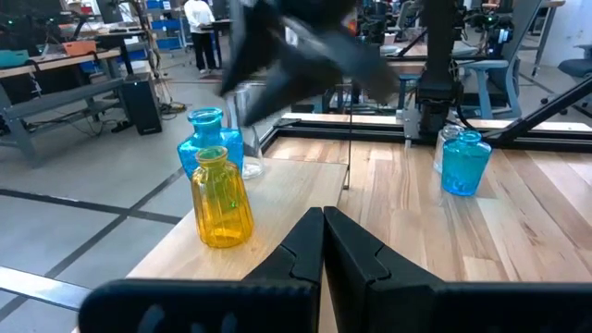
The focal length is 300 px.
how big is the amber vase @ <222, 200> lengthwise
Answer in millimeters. 116 mm
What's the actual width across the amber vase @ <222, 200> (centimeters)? 5.8 cm
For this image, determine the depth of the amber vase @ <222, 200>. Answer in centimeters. 33.0 cm
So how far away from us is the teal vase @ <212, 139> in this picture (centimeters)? 38.7 cm
